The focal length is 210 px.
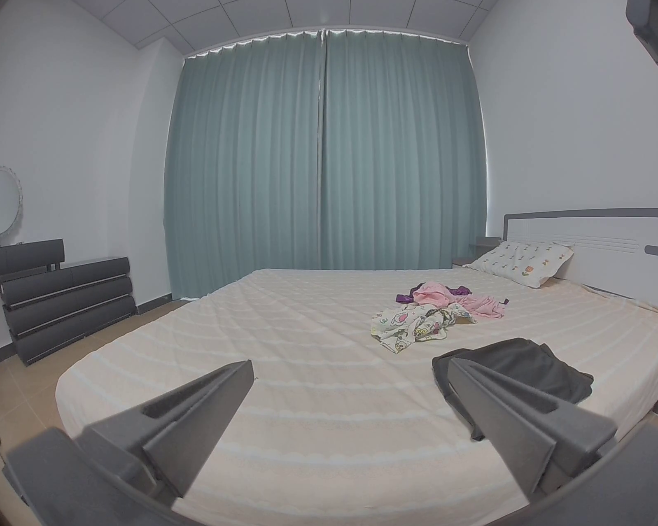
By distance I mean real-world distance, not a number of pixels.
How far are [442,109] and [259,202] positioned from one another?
6.499 feet

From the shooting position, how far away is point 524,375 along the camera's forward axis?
11.10 inches

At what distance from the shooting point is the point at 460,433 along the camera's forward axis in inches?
8.91

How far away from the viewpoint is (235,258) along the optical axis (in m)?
1.973

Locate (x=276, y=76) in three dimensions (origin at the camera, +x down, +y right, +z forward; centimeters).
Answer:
(-183.8, -56.7, 168.2)

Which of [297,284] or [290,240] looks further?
[290,240]

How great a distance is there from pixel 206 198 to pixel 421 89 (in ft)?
7.750

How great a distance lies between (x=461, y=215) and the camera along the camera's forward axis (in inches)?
70.18

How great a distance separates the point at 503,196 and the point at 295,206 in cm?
185.3

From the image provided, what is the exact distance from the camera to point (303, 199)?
1841 millimetres

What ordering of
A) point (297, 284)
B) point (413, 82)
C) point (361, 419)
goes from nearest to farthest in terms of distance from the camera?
point (361, 419), point (297, 284), point (413, 82)

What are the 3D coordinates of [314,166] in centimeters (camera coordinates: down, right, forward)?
(-84.7, -13.5, 179.4)

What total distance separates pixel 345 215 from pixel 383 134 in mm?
837

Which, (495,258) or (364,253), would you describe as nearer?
(495,258)

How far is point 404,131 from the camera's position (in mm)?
1695

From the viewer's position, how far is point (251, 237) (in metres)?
1.933

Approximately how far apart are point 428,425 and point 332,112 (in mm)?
2196

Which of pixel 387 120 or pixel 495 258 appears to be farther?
pixel 387 120

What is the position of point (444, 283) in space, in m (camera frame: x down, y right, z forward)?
(0.116, 0.640, 1.089)

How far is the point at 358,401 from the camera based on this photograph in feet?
1.088

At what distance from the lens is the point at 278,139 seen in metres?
1.783

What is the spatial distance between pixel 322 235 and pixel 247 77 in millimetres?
1845

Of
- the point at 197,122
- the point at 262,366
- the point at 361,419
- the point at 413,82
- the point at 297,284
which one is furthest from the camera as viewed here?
the point at 197,122
